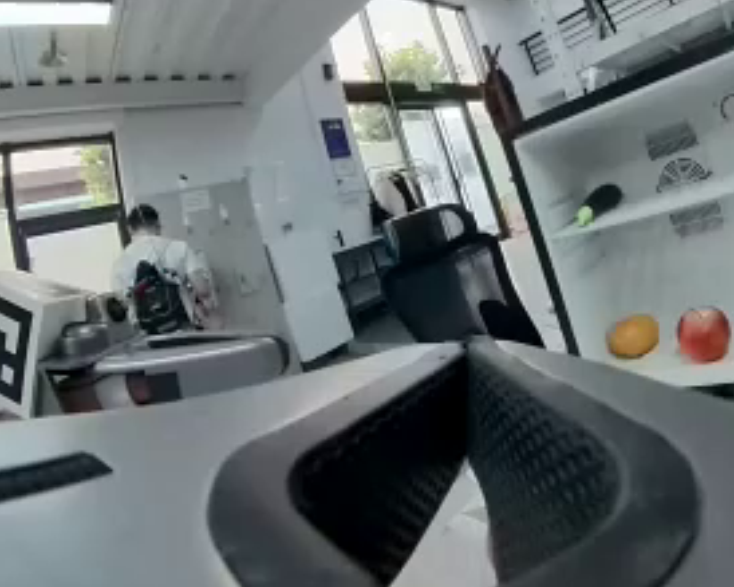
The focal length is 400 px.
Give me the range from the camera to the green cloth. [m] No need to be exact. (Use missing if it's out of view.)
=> missing
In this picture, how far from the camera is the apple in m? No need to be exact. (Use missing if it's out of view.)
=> 0.5 metres
